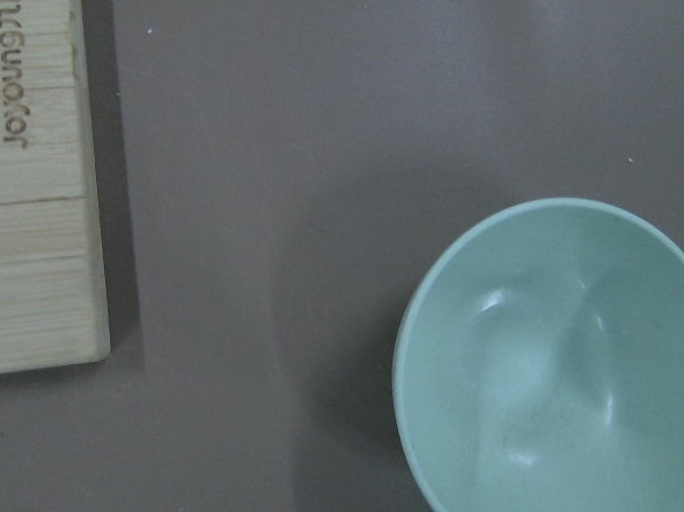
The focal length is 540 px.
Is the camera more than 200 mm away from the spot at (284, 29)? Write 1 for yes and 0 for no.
1

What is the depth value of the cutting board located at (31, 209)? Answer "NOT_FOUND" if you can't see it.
Roughly 208 mm.

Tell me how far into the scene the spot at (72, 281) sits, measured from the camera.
Roughly 207 mm.

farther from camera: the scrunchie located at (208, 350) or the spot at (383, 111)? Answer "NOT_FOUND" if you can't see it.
NOT_FOUND

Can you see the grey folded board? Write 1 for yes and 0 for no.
0

